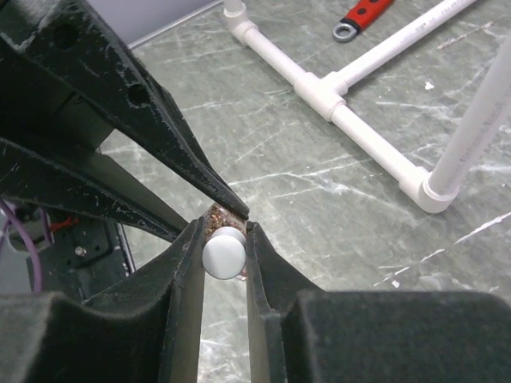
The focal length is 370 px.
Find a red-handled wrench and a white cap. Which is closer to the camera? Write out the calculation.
Red-handled wrench: at (373, 5), depth: about 53.5 cm
White cap: at (223, 251), depth: about 13.0 cm
Depths: 13.0 < 53.5
Closer: white cap
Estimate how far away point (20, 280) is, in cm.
47.6
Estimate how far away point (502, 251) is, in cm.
37.1
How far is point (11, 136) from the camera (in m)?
0.115
